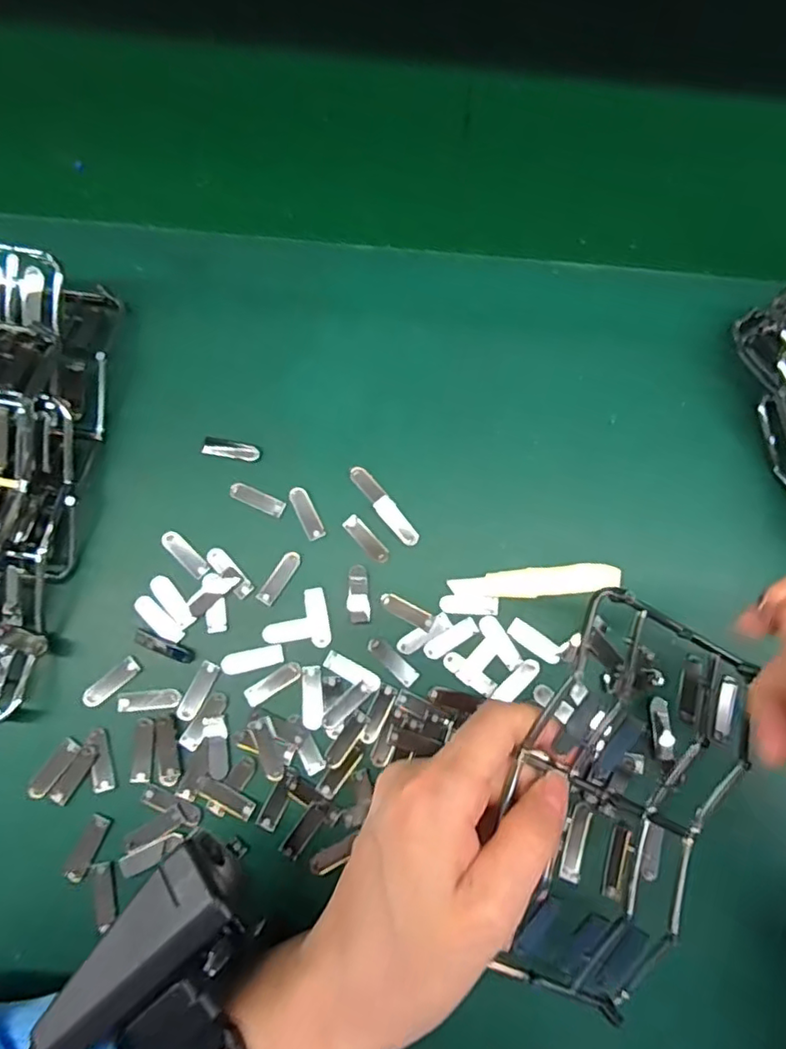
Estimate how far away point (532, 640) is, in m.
0.286
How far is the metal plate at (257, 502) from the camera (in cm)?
29.7
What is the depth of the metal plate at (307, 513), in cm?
29.6
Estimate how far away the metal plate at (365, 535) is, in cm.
29.4
